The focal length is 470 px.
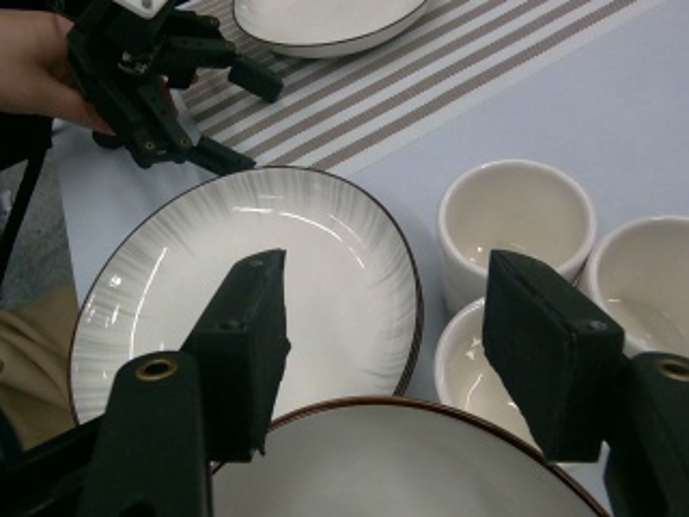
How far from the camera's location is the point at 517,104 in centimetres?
31.7

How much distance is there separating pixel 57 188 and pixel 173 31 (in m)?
1.309

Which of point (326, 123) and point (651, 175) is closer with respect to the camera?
point (651, 175)

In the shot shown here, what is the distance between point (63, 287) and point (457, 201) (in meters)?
0.348

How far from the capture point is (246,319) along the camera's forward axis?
0.072m

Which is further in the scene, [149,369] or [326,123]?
[326,123]

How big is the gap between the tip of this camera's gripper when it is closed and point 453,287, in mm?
107

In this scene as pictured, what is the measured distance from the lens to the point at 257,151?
343 mm

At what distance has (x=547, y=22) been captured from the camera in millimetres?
353

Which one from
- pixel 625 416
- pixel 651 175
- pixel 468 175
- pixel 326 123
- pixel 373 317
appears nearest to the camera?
pixel 625 416

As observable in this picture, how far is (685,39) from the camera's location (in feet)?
1.039

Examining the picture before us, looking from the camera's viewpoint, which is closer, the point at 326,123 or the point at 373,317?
the point at 373,317

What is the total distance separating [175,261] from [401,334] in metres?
0.148

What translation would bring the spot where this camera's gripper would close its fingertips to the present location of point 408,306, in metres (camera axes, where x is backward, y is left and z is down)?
(-0.107, -0.020, 0.016)

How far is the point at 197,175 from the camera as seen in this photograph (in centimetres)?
34.5

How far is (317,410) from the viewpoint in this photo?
4.56 inches

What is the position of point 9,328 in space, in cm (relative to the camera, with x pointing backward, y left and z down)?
(-35.8, 25.7, 5.4)

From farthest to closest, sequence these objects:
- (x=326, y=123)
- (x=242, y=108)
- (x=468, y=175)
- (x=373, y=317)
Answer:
(x=242, y=108) → (x=326, y=123) → (x=373, y=317) → (x=468, y=175)

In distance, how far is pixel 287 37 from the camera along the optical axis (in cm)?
39.9

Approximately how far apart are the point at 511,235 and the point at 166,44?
25.5cm

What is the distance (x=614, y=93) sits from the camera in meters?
0.305

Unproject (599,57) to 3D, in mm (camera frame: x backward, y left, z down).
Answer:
(-324, -179, -141)

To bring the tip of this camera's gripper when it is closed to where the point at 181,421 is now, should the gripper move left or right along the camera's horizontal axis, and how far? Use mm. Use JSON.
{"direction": "left", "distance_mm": 29}

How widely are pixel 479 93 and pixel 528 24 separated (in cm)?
8.3

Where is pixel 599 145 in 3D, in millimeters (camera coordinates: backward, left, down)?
(-286, -157, -70)

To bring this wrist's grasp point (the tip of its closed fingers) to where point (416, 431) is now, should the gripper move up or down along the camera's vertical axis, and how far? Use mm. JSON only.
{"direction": "down", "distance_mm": 35}

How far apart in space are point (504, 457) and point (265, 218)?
0.211 metres
